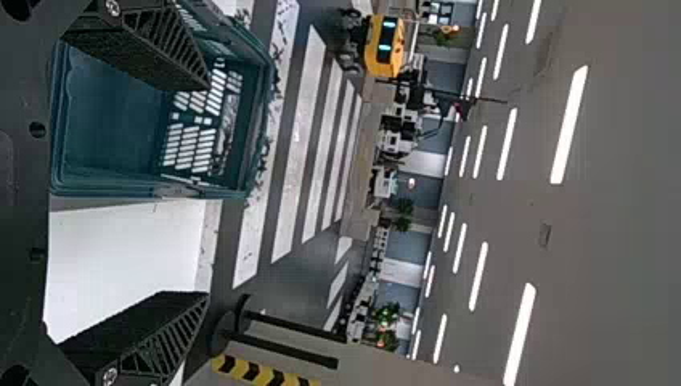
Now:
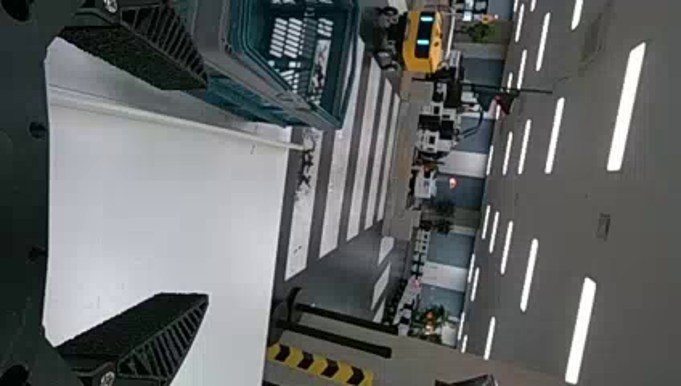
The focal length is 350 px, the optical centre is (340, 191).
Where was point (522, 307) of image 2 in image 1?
[471, 307]
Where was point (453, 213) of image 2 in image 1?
[412, 211]
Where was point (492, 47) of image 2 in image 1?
[454, 51]
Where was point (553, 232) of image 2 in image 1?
[502, 237]
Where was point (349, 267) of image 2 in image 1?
[304, 269]
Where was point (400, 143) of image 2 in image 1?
[361, 143]
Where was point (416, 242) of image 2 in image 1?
[375, 239]
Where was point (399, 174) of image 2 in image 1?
[359, 173]
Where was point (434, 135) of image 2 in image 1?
[395, 136]
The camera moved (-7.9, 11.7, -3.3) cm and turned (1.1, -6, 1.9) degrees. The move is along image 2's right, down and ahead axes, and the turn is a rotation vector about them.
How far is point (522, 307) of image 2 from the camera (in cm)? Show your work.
Match in image 1: (471, 307)
Lens distortion: small
With the camera's turn undone = (471, 307) rotated by (-1.1, 6, -1.9) degrees = (520, 315)
Disparity in y = 315 − 307 = 8 px, too small to triangulate
Estimated depth ≈ 609.5 cm
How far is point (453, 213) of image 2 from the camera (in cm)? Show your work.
Match in image 1: (412, 211)
Lens distortion: small
With the camera's turn undone = (412, 211) rotated by (-1.1, 6, -1.9) degrees = (452, 215)
Disparity in y = 215 − 213 = 2 px, too small to triangulate
Estimated depth ≈ 1477.7 cm
